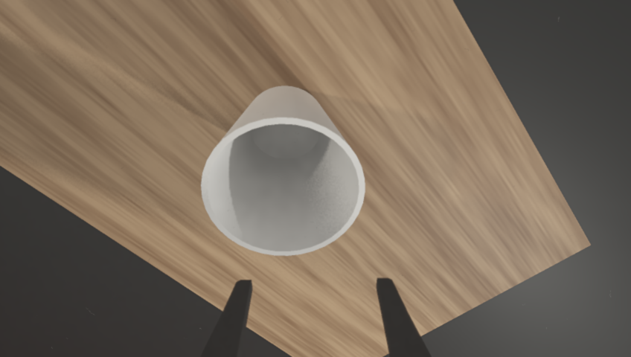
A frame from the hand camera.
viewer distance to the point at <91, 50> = 225 mm
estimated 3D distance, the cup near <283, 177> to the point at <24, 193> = 198 mm
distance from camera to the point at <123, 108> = 245 mm
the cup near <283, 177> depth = 250 mm
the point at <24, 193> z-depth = 274 mm
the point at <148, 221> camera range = 292 mm
